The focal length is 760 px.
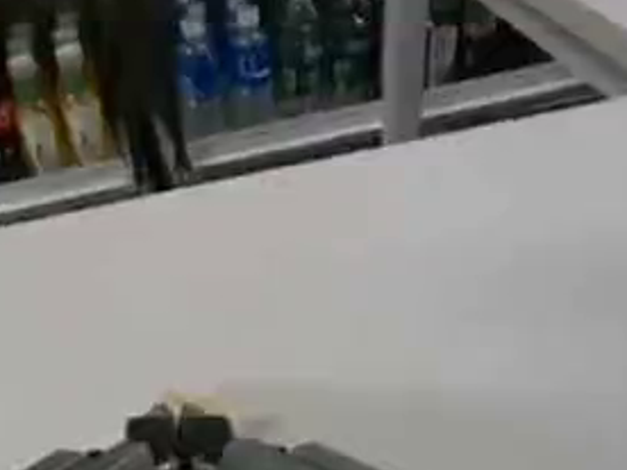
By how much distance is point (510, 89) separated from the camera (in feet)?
4.151

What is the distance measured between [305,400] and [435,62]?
3.477 feet

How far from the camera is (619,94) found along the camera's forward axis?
538 millimetres

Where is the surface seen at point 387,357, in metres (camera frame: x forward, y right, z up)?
(0.267, 0.024, -0.042)

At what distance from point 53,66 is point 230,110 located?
277 millimetres

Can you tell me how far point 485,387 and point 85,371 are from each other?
136 millimetres

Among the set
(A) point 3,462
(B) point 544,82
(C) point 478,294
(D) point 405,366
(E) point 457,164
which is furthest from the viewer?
(B) point 544,82

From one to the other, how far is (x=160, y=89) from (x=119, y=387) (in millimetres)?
842

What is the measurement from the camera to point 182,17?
1.111 metres

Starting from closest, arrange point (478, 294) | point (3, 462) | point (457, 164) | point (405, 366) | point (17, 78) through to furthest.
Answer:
point (3, 462) < point (405, 366) < point (478, 294) < point (457, 164) < point (17, 78)

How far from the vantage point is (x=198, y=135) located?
3.790 feet

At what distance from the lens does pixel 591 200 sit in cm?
34.0

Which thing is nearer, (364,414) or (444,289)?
(364,414)

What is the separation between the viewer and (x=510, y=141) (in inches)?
14.97

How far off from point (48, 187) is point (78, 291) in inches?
34.10

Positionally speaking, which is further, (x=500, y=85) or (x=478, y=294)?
(x=500, y=85)

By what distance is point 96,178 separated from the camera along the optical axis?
44.22 inches

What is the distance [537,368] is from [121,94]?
2.877 feet

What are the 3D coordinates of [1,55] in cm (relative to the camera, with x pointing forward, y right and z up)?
(107.4, -46.7, 27.1)

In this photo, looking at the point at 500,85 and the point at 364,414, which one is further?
the point at 500,85

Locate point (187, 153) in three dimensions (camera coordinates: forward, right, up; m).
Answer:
(1.132, -0.193, 0.123)

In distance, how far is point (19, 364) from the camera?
0.862 feet

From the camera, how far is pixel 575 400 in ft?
0.829
